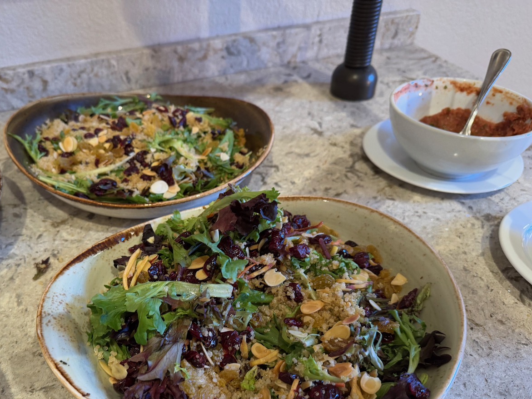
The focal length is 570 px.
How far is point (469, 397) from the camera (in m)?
0.362
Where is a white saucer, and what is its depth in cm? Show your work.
Location: (417, 177)
Edges: (363, 148), (509, 185)
Span in the image = √((509 - 363)² + (185 - 148)²) = 151 px
True span ≈ 14.1 cm
Depth = focal length · true span / span in the image = 570 · 14.1 / 151 = 53.2 cm
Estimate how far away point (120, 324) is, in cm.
35.4
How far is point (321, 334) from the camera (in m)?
0.353
